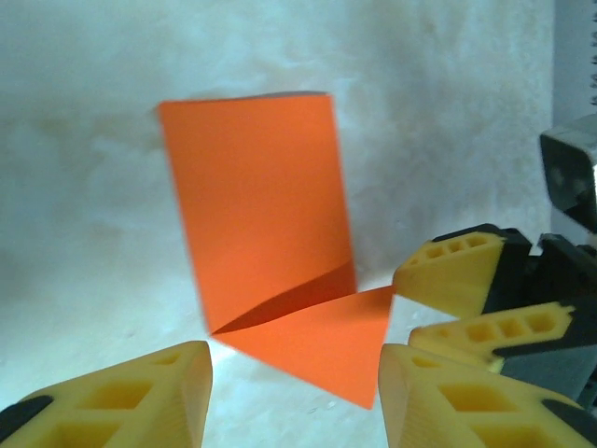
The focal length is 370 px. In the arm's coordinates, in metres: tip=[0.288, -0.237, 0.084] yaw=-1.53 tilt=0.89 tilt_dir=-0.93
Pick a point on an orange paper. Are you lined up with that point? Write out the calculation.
Orange paper: pixel (256, 161)
Spot straight below the gripper: (169, 314)
Gap right in the picture ≈ 0.040 m
Gap up in the picture ≈ 0.063 m
Picture right, in the arm's axes = (cos(yaw), sin(yaw)) = (cos(-1.53), sin(-1.53)) = (0.041, -0.999)
Picture up, in the arm's axes = (-sin(yaw), cos(yaw)) = (0.999, 0.041)
Move = gap right × picture right + gap up × picture up = 0.040 × (0.041, -0.999) + 0.063 × (0.999, 0.041) = (0.065, -0.037) m
Goal = tip + move = (0.288, -0.237) + (0.065, -0.037) = (0.353, -0.274) m
Distance to move = √(0.065² + (-0.037)²) = 0.075 m
Lined up (within 0.02 m)? 0.075 ≥ 0.02, so no
